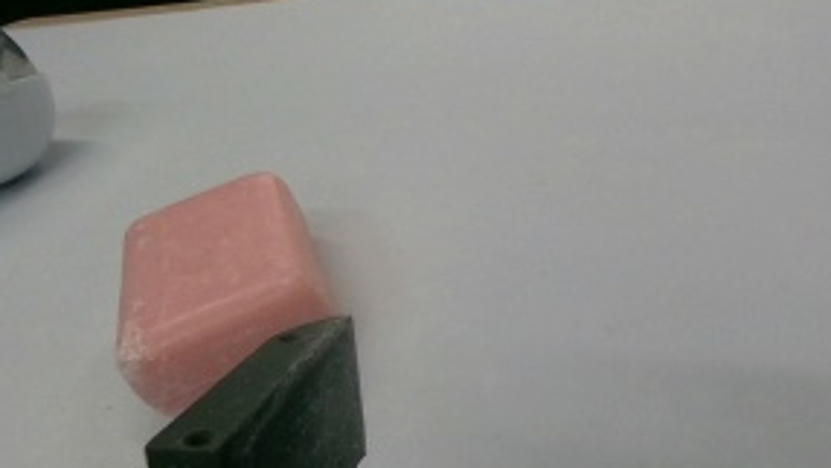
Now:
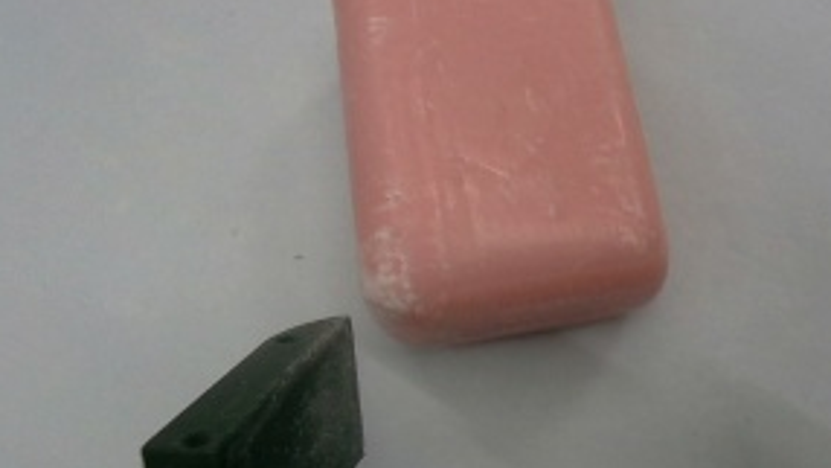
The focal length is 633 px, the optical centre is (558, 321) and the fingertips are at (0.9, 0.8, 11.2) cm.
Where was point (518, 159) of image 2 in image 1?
[216, 267]
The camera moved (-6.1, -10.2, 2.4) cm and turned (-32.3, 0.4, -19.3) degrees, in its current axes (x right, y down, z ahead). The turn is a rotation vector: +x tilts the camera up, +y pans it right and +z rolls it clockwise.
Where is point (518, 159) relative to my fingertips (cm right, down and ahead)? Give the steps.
Match in image 1: (216, 267)
Lens distortion: small
Without the rotation = (216, 267) rotated by (32.3, -0.4, 19.3) degrees = (221, -322)
Shift in y = -322 - 159 = -481 px
Pixels from centre = -322 - 321 = -643 px
Depth = (focal length * move down - pixels from centre * move ahead) / shift = (633 * (-10.2) - (-643) * 2.4) / (-481) = (-6456.6 - (-1543.2)) / (-481) = -4913.4 / (-481) = 10.2 cm
Right of the camera = (x - centre x) * depth / focal length = (518 - 558) * 10.2 / 633 = -0.6 cm
Down from the camera = (y - centre y) * depth / focal length = (159 - 321) * 10.2 / 633 = -2.6 cm
From the fingertips = (right, down, depth) - fingertips = (-0.6, -2.6, 10.2) - (0.9, 0.8, 11.2) = (-1.5, -3.4, -1.0) cm
If I closed now, would that point be between the fingertips? no
